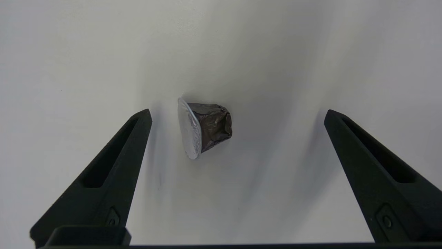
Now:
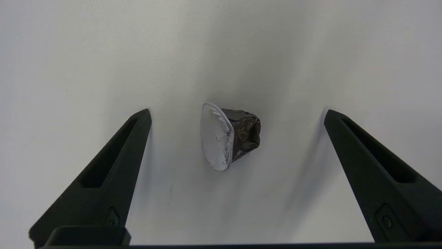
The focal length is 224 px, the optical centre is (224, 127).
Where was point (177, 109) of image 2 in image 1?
[156, 105]
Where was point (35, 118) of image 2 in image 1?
[39, 116]
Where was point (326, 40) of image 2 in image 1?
[287, 36]
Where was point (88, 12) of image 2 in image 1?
[73, 24]
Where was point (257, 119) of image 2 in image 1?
[227, 112]
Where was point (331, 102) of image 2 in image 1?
[299, 95]
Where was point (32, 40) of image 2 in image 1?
[30, 50]
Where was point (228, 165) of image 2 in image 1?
[198, 154]
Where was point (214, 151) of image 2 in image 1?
[187, 142]
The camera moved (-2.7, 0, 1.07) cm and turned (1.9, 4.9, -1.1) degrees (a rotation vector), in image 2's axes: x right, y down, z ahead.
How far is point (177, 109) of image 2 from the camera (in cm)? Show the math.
In image 1: (156, 105)
Lens distortion: small
With the camera's turn undone = (156, 105) rotated by (-1.9, -4.9, 1.1) degrees = (135, 110)
Disparity in x = 135 - 177 = -42 px
Pixels from centre = 135 - 224 = -89 px
Depth = (focal length * move right - pixels from centre * move ahead) / disparity = (224 * (-2.7) - (-89) * 1.07) / (-42) = (-604.8 - (-95.23)) / (-42) = -509.57 / (-42) = 12.1 cm
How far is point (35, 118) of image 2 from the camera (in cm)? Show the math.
In image 1: (39, 116)
Lens distortion: small
With the camera's turn undone = (39, 116) rotated by (-1.9, -4.9, 1.1) degrees = (5, 119)
Disparity in x = 5 - 35 = -30 px
Pixels from centre = 5 - 224 = -219 px
Depth = (focal length * move right - pixels from centre * move ahead) / disparity = (224 * (-2.7) - (-219) * 1.07) / (-30) = (-604.8 - (-234.33)) / (-30) = -370.47 / (-30) = 12.3 cm
